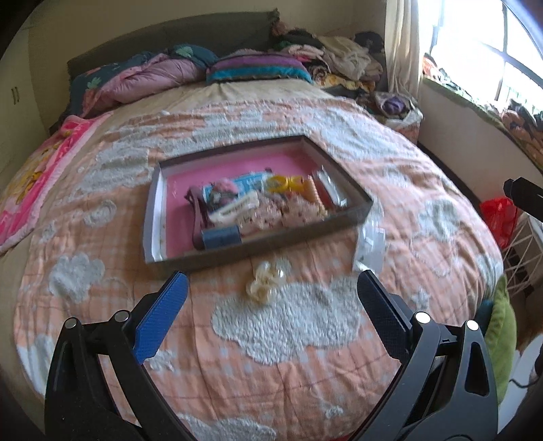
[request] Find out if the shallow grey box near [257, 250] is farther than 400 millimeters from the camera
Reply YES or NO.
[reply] NO
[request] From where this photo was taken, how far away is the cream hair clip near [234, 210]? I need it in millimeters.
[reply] Its depth is about 266 millimeters.
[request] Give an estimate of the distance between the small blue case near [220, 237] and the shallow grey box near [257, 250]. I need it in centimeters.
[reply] It comes to 4.5 centimeters.
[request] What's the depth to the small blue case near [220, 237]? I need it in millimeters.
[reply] Looks like 228 millimeters.
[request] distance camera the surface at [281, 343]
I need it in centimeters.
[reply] Roughly 18.5 centimeters from the viewpoint.
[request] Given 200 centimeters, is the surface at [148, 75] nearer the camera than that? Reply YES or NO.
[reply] YES
